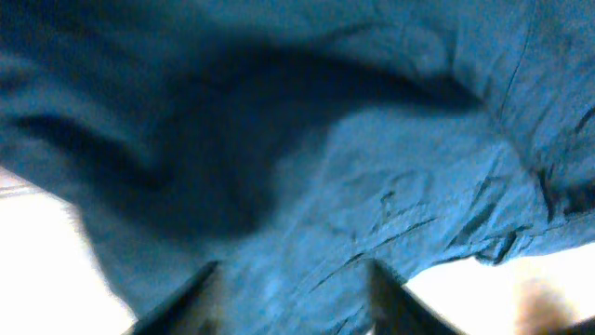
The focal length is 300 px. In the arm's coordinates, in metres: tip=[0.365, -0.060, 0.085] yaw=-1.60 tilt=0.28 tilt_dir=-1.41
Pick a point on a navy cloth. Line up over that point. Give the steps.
Navy cloth: pixel (290, 139)
Spot straight below the gripper: (255, 169)
Gap right in the picture ≈ 0.021 m
Gap up in the picture ≈ 0.016 m
Picture right, in the arm's axes = (cos(yaw), sin(yaw)) = (cos(-1.60), sin(-1.60)) = (-0.029, -1.000)
Picture up, in the arm's axes = (-sin(yaw), cos(yaw)) = (1.000, -0.029)
Move = gap right × picture right + gap up × picture up = 0.021 × (-0.029, -1.000) + 0.016 × (1.000, -0.029) = (0.015, -0.021) m
Goal = tip + move = (0.365, -0.060) + (0.015, -0.021) = (0.380, -0.081) m
Distance to move = √(0.015² + (-0.021)²) = 0.026 m
Lined up to begin with (within 0.02 m)? 0.026 ≥ 0.02, so no
